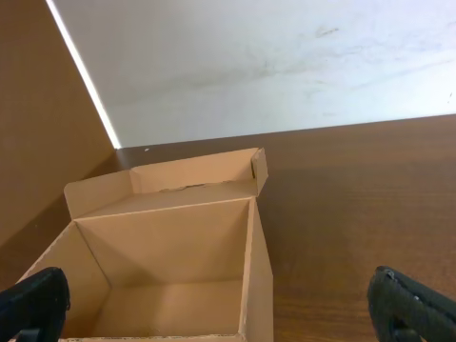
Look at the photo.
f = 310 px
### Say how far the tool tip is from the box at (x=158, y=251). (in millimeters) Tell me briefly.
Close to 238 millimetres.

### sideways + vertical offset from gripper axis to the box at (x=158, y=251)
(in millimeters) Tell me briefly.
You'd move 65 millimetres left and 142 millimetres down.

